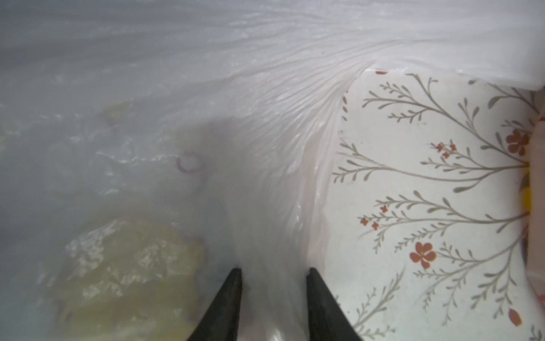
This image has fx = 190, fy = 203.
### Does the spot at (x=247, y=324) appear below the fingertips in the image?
yes

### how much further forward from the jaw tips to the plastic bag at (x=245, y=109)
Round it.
approx. 4 centimeters

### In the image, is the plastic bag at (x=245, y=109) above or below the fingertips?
above

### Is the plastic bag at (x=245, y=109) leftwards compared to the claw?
yes

